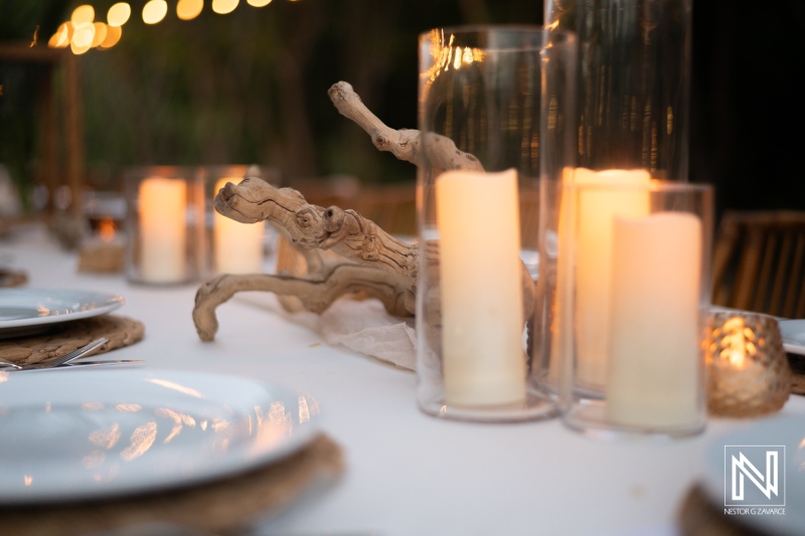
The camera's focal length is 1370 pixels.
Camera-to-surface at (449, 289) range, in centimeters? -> 82.2
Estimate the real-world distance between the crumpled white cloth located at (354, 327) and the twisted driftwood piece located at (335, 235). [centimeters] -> 14.3
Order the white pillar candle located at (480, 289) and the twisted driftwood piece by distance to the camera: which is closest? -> white pillar candle
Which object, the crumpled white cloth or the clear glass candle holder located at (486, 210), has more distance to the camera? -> crumpled white cloth
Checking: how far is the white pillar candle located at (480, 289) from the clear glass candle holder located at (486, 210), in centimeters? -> 4.7
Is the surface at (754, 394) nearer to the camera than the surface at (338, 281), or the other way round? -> surface at (754, 394)
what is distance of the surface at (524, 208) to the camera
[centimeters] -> 82.0
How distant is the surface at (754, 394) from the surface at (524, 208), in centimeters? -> 17.8
